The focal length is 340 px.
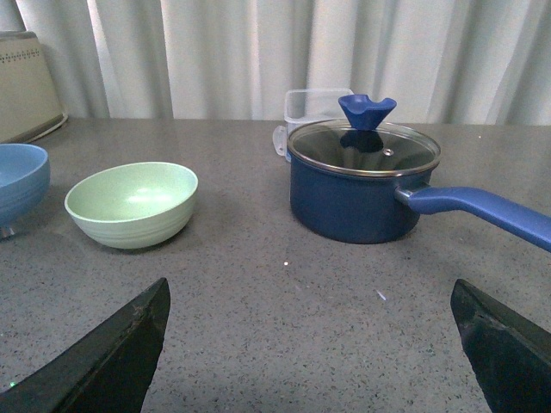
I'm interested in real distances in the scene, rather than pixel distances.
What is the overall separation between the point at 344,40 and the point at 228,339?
0.629 m

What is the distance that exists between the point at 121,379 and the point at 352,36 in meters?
0.742

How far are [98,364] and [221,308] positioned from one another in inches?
9.44

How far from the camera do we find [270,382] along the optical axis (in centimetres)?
24.0

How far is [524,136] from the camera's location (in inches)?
27.19

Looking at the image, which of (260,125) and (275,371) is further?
(260,125)

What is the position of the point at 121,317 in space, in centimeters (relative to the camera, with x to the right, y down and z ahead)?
(-3.6, 2.5, 8.0)

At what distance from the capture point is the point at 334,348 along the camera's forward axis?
264 mm

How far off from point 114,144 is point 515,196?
680 mm

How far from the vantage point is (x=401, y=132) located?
41.6cm

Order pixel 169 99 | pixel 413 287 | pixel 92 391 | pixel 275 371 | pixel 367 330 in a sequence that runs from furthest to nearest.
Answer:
pixel 169 99, pixel 413 287, pixel 367 330, pixel 275 371, pixel 92 391

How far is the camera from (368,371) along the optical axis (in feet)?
0.811

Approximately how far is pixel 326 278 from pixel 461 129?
1.901ft

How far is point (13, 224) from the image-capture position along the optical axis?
1.354ft

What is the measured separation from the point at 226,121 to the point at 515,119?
2.188 feet

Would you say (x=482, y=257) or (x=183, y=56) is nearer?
(x=482, y=257)

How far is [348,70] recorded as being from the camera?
0.716 metres

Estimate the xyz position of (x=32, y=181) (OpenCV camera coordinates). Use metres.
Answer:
(-0.250, -0.030, 0.348)

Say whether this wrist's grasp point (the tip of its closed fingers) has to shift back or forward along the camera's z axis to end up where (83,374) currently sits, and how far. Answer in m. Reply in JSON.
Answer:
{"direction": "back", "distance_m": 0.037}

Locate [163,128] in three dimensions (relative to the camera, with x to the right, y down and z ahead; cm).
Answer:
(-24.2, -17.6, 73.3)

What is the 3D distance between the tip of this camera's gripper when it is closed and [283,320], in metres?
0.200

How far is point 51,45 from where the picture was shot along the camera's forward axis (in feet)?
2.348

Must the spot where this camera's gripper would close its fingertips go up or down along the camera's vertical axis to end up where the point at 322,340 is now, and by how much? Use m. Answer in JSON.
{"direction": "down", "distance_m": 0.080}

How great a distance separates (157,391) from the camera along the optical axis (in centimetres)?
23.5

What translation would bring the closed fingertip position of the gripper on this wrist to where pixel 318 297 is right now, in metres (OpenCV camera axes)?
(0.030, 0.056, 0.210)

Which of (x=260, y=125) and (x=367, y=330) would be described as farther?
(x=260, y=125)

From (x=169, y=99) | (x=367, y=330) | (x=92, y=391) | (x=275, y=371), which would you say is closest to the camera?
(x=92, y=391)
